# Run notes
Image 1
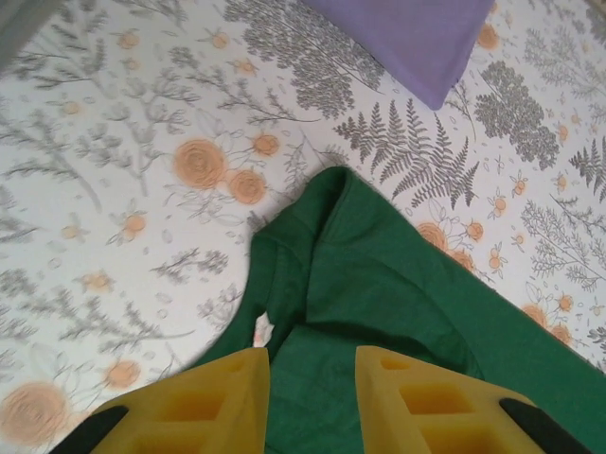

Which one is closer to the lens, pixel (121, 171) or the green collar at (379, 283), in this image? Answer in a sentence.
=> Measured from the camera, the closer of pixel (121, 171) and the green collar at (379, 283) is pixel (121, 171).
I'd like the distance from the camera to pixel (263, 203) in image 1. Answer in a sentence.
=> From the lens, pixel (263, 203) in image 1 is about 30.0 cm away.
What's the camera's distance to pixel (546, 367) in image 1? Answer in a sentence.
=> Pixel (546, 367) in image 1 lies at roughly 37.1 cm from the camera.
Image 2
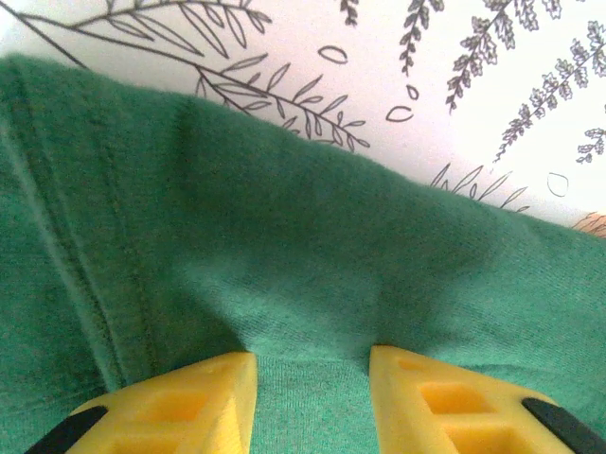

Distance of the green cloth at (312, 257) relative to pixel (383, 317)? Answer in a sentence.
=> In the real scene, pixel (383, 317) and the green cloth at (312, 257) are separated by 2.5 cm, point to point.
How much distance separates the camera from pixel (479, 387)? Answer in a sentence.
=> Seen from the camera, pixel (479, 387) lies at a depth of 6.8 cm.
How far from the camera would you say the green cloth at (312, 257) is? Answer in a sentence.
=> The green cloth at (312, 257) is at a depth of 7.3 cm.
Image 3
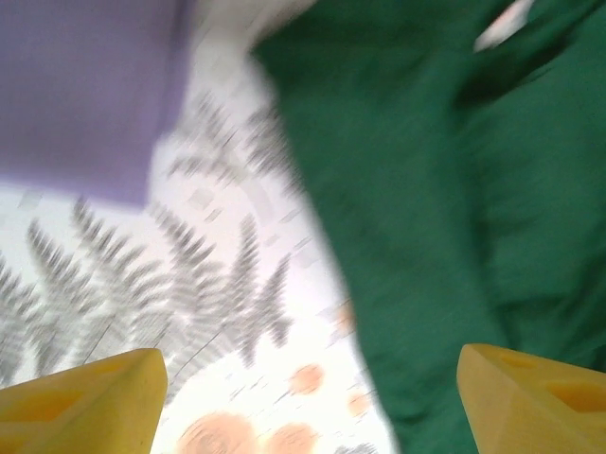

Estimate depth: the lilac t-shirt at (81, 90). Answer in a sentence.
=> The depth of the lilac t-shirt at (81, 90) is 14.0 cm.
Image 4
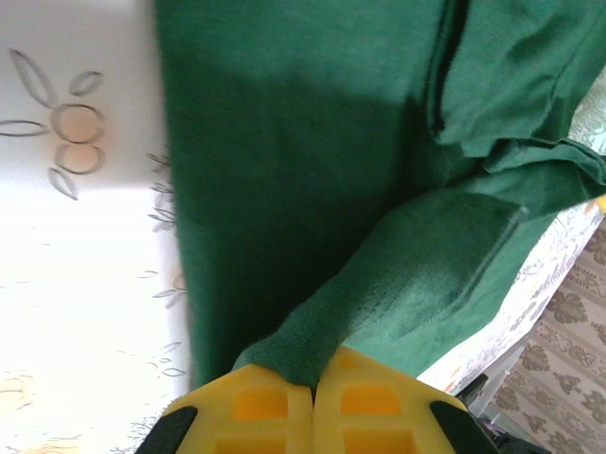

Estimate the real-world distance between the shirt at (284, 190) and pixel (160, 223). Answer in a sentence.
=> The actual distance between the shirt at (284, 190) and pixel (160, 223) is close to 4.0 cm.
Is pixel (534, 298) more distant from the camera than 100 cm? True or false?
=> false
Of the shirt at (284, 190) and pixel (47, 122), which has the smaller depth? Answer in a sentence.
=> Out of the shirt at (284, 190) and pixel (47, 122), closest to the camera is pixel (47, 122).
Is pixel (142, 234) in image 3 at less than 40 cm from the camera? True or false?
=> true
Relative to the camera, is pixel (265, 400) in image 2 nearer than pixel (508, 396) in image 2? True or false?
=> false
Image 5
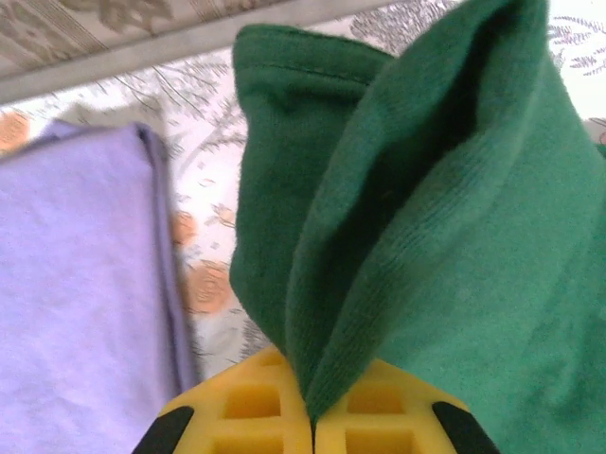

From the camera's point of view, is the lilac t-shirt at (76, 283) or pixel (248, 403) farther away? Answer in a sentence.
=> In this photo, of pixel (248, 403) and the lilac t-shirt at (76, 283), the more distant one is the lilac t-shirt at (76, 283).
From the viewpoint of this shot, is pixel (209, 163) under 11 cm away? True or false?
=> false
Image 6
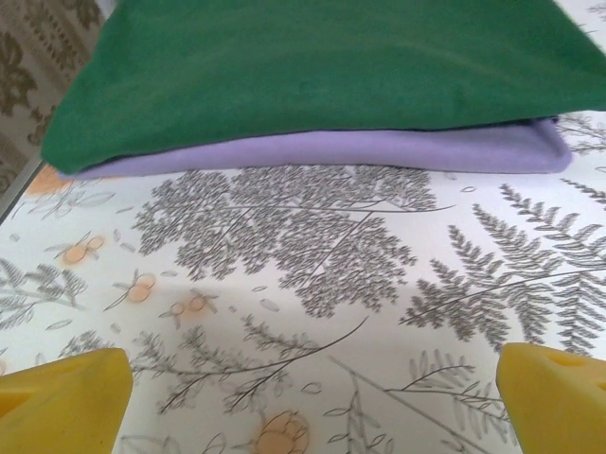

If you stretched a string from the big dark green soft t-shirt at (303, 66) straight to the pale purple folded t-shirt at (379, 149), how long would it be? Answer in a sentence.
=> Measured in 3D, the distance from the big dark green soft t-shirt at (303, 66) to the pale purple folded t-shirt at (379, 149) is 5.3 cm.
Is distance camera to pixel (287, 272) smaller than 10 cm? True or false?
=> false
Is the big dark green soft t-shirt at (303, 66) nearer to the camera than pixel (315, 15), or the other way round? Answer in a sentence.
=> Comparing how far pixel (315, 15) and the big dark green soft t-shirt at (303, 66) are from the camera, the nearer is the big dark green soft t-shirt at (303, 66).
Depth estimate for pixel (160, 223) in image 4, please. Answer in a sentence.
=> As far as I can tell, pixel (160, 223) in image 4 is 10.6 cm from the camera.
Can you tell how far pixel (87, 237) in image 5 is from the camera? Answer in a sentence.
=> In camera coordinates, pixel (87, 237) in image 5 has a depth of 20.8 cm.
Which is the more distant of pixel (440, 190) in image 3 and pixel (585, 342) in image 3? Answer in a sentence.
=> Comparing pixel (440, 190) in image 3 with pixel (585, 342) in image 3, the object at greater depth is pixel (585, 342) in image 3.
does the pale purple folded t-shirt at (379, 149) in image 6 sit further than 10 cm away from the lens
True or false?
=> true
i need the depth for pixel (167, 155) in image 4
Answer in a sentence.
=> Relative to the camera, pixel (167, 155) in image 4 sits at a depth of 9.8 cm.
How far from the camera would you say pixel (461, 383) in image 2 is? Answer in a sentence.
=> Seen from the camera, pixel (461, 383) in image 2 lies at a depth of 7.0 cm.
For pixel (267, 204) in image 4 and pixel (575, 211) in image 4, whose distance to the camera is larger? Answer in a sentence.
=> Of pixel (267, 204) in image 4 and pixel (575, 211) in image 4, the one farther from the camera is pixel (575, 211) in image 4.
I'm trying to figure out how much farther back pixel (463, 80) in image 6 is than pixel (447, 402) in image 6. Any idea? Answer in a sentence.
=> The camera's distance to pixel (463, 80) in image 6 is greater than its distance to pixel (447, 402) in image 6 by 3.1 cm.
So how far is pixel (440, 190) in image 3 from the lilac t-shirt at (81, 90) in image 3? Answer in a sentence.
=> distance from pixel (440, 190) in image 3 to the lilac t-shirt at (81, 90) in image 3 is roughly 18.4 cm
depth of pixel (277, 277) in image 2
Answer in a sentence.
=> Along the camera's viewing axis, pixel (277, 277) in image 2 is 7.3 cm out.
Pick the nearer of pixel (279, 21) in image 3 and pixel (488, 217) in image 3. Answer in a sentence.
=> Depth-wise, of pixel (279, 21) in image 3 and pixel (488, 217) in image 3, the nearer is pixel (279, 21) in image 3.
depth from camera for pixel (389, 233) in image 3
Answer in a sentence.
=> As far as I can tell, pixel (389, 233) in image 3 is 20.8 cm from the camera.
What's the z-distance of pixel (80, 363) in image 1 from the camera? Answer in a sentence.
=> The camera sees pixel (80, 363) in image 1 at a depth of 25.0 cm.
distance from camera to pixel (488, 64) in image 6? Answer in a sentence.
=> Relative to the camera, pixel (488, 64) in image 6 sits at a depth of 17.0 cm.
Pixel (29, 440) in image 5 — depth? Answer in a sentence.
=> Pixel (29, 440) in image 5 appears at a camera distance of 19.9 cm.
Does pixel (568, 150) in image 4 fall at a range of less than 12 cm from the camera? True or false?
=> false
